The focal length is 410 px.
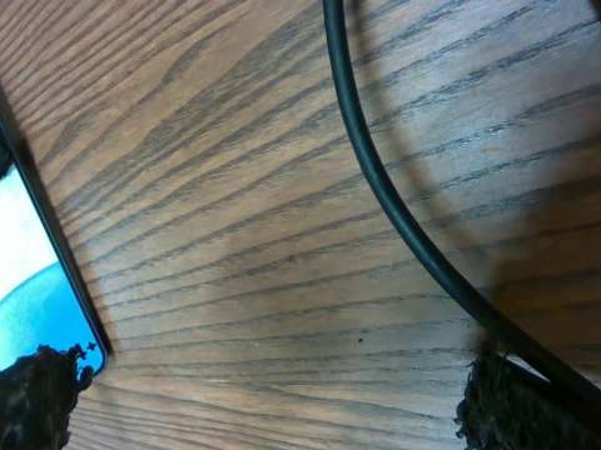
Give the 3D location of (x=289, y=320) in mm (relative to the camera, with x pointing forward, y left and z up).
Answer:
(139, 4, -33)

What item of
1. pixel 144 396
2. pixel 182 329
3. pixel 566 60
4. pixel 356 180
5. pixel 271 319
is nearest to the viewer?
pixel 566 60

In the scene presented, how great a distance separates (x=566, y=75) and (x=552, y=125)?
0.034 ft

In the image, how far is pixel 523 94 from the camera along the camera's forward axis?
9.2 cm

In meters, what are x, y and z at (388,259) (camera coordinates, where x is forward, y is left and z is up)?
(0.117, -0.025, -0.010)

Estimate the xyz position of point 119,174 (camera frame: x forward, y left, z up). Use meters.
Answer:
(0.162, 0.074, 0.021)

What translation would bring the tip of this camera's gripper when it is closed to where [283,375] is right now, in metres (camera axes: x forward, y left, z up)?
(0.052, 0.000, -0.020)

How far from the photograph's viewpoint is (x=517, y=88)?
0.304ft

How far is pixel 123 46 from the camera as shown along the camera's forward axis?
0.144m

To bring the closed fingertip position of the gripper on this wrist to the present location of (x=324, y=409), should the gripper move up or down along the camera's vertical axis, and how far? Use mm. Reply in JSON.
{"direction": "down", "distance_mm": 30}

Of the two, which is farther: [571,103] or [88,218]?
[88,218]

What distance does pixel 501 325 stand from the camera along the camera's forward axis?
0.092 m

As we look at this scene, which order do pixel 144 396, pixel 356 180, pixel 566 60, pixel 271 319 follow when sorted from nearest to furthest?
pixel 566 60 → pixel 356 180 → pixel 271 319 → pixel 144 396

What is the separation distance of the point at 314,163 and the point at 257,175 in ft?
0.069

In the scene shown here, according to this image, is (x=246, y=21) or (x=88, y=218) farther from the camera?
(x=88, y=218)

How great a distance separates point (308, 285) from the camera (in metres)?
0.132

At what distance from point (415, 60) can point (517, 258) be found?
0.177 feet

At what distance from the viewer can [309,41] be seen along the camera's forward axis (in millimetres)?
112

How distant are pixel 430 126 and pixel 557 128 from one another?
1.05 inches

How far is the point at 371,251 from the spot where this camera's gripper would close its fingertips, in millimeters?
45

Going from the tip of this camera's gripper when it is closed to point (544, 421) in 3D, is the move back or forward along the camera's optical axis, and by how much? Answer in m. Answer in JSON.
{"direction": "back", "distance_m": 0.022}

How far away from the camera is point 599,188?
0.090 m

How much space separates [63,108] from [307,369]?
0.485ft

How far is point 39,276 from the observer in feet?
0.615

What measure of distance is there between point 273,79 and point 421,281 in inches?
2.83

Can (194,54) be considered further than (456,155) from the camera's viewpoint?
Yes

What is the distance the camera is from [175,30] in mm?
131
